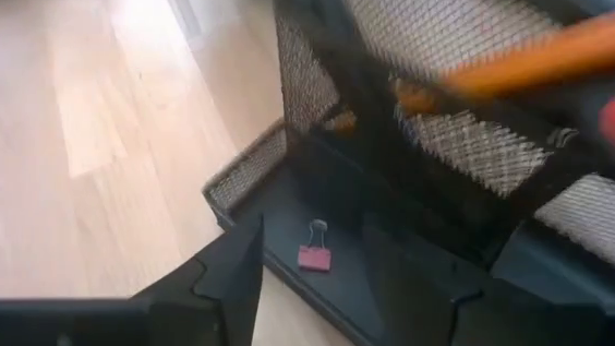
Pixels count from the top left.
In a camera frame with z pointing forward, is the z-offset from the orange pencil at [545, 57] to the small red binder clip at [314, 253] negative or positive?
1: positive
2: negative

1

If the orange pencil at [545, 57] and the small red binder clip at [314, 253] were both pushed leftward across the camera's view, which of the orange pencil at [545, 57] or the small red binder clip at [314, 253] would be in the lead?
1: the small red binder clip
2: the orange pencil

1

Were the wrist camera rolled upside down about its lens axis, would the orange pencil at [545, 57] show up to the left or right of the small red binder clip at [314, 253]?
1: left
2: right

1

